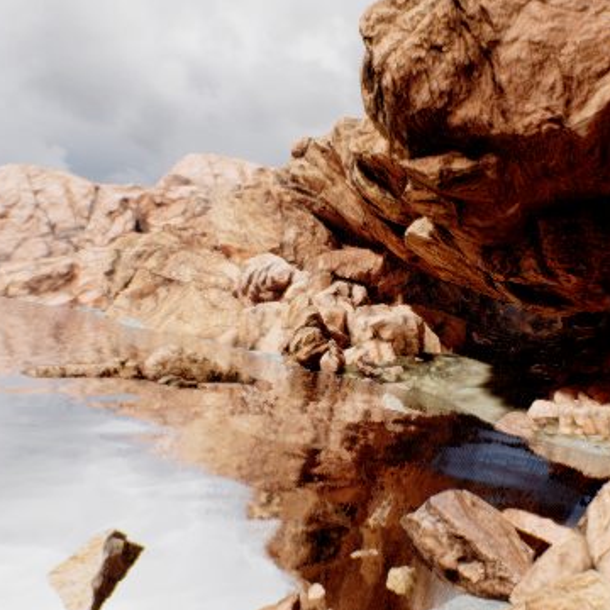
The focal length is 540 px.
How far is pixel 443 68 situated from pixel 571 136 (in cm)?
969

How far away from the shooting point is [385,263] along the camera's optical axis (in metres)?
78.5

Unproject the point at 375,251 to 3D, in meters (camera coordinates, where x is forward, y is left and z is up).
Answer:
(77.04, -10.42, 7.60)

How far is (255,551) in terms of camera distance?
17.0 m

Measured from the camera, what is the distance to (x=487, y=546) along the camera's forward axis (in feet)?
50.9

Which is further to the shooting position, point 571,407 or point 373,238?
point 373,238

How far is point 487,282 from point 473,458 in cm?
2425

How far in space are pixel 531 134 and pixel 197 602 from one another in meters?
31.4

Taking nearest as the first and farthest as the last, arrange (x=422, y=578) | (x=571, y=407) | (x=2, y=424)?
(x=422, y=578) < (x=2, y=424) < (x=571, y=407)

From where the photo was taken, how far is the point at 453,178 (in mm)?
37290

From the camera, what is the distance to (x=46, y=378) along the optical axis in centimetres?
3861

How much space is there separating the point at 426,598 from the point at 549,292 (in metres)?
35.4

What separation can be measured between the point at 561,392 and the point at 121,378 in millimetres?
35637

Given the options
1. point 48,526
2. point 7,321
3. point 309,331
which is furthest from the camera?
point 7,321

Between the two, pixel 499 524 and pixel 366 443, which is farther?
pixel 366 443

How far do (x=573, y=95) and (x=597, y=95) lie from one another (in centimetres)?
138

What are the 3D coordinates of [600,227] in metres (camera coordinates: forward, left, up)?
(38.23, -22.40, 5.84)

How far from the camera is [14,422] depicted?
91.0ft

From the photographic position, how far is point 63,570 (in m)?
14.6

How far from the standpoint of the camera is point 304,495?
22.2 metres

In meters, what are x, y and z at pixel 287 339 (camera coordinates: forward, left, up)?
(64.26, 1.69, -4.10)

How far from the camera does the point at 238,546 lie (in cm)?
1724

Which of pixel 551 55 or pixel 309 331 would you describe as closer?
pixel 551 55
